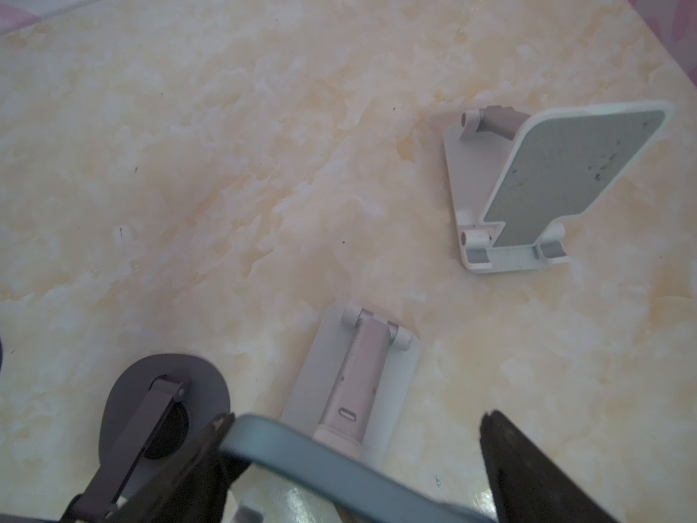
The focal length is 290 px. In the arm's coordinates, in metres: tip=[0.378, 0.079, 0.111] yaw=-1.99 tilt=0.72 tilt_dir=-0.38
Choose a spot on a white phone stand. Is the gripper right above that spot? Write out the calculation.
White phone stand: at (357, 362)
Where the gripper would land: (357, 403)
Gap right in the picture ≈ 0.000 m
Gap up in the picture ≈ 0.017 m
Picture right, in the arm's axes = (cos(yaw), sin(yaw)) = (cos(-1.99), sin(-1.99)) = (-0.407, -0.913)
Picture up, in the arm's axes = (-sin(yaw), cos(yaw)) = (0.913, -0.407)
Move = gap right · picture right + gap up · picture up = 0.000 · (-0.407, -0.913) + 0.017 · (0.913, -0.407) = (0.016, -0.007) m
Target = tip + move = (0.378, 0.079) + (0.016, -0.007) = (0.394, 0.072) m
Distance to move = √(0.016² + (-0.007)²) = 0.017 m
Lined up (within 0.02 m)? 0.017 < 0.02, so yes
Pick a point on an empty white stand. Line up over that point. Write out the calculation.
Empty white stand: at (566, 177)
Where the gripper would land: (357, 403)
Gap right in the picture ≈ 0.106 m
Gap up in the picture ≈ 0.101 m
Picture right, in the arm's axes = (cos(yaw), sin(yaw)) = (cos(-1.99), sin(-1.99)) = (-0.407, -0.913)
Picture up, in the arm's axes = (-sin(yaw), cos(yaw)) = (0.913, -0.407)
Move = gap right · picture right + gap up · picture up = 0.106 · (-0.407, -0.913) + 0.101 · (0.913, -0.407) = (0.049, -0.138) m
Target = tip + move = (0.378, 0.079) + (0.049, -0.138) = (0.427, -0.059) m
Distance to move = √(0.049² + (-0.138)²) = 0.146 m
Lined up before moving (within 0.02 m)? 0.146 ≥ 0.02, so no
